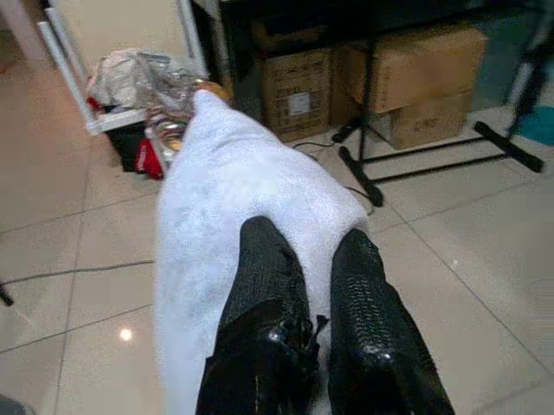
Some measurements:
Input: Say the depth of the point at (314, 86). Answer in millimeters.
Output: Approx. 1420 mm
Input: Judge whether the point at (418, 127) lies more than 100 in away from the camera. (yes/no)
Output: No
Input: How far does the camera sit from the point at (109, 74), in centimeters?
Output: Approx. 134.5 cm
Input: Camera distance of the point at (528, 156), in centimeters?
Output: Approx. 127.9 cm
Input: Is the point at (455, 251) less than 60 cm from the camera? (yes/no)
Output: No
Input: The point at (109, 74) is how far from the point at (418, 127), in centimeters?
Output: Approx. 121.9 cm
